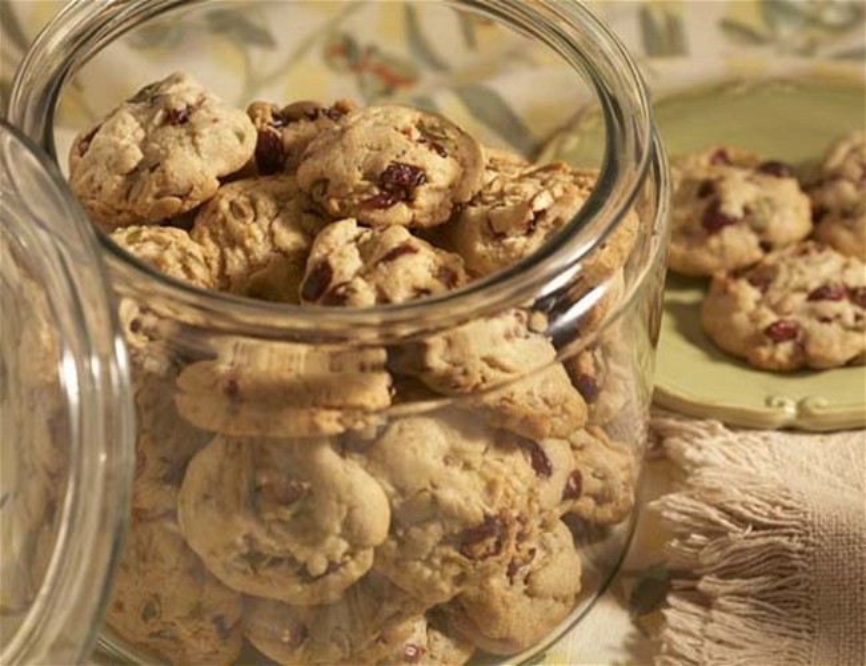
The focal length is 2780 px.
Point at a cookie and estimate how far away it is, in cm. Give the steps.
Position in the image: (284, 390)
Endpoints: (177, 393), (391, 388)
Apparent size = √((391 - 177)² + (393 - 388)²) = 214 px
True size ≈ 6.1 cm
Depth = focal length × true size / apparent size = 2780 × 6.1 / 214 = 79.2 cm
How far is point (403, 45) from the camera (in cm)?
109.5
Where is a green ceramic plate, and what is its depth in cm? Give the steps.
Position in the image: (681, 332)
Endpoints: (748, 425), (761, 81)
Apparent size = √((761 - 748)² + (425 - 81)²) = 344 px
True size ≈ 12.4 cm
Depth = focal length × true size / apparent size = 2780 × 12.4 / 344 = 100.2 cm
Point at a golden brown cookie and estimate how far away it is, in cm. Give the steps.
Position in the image: (281, 517)
Endpoints: (180, 490), (380, 541)
Apparent size = √((380 - 180)² + (541 - 490)²) = 206 px
True size ≈ 6.0 cm
Depth = focal length × true size / apparent size = 2780 × 6.0 / 206 = 81.0 cm
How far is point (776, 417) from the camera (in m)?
0.955
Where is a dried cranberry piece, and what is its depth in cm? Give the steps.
Position in the image: (397, 184)
Endpoints: (368, 205), (420, 168)
Apparent size = √((420 - 368)² + (205 - 168)²) = 64 px
True size ≈ 1.9 cm
Depth = focal length × true size / apparent size = 2780 × 1.9 / 64 = 82.5 cm
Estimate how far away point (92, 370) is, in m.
0.778
